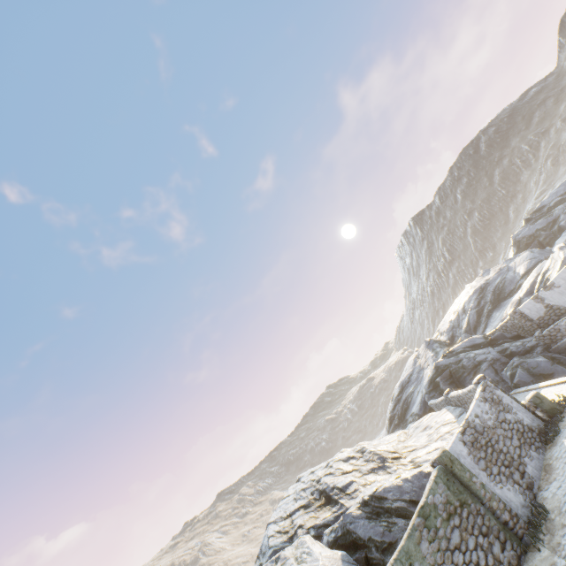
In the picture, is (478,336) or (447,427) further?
(478,336)

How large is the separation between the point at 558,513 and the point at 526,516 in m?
1.13

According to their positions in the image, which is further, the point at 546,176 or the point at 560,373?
the point at 546,176

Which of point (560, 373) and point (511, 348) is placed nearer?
point (560, 373)

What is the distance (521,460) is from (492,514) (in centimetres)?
316

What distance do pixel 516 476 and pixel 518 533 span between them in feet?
7.26

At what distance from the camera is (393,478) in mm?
13305

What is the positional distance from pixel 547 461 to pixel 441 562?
6826 millimetres

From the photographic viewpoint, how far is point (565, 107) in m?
77.1

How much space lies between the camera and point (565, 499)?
364 inches

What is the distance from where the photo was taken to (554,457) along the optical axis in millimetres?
11258

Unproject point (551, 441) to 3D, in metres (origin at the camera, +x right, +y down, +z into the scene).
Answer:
(11.44, 6.77, 12.06)

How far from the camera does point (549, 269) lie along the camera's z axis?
23969 mm

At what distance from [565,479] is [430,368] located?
1961 centimetres

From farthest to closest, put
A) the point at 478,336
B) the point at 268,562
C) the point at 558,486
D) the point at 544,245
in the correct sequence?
the point at 544,245 > the point at 478,336 > the point at 268,562 > the point at 558,486

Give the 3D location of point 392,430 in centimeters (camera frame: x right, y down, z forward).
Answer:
(1237, 1668, 3206)

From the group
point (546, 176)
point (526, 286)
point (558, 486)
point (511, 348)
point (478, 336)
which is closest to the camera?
point (558, 486)

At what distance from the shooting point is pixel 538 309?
20844 millimetres

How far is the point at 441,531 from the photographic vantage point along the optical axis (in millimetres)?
8945

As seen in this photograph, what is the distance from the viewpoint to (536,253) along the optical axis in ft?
101

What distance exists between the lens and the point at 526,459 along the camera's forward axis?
455 inches

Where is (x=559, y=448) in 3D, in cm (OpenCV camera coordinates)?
(1112, 667, 1138)

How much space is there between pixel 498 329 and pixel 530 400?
13.0 meters
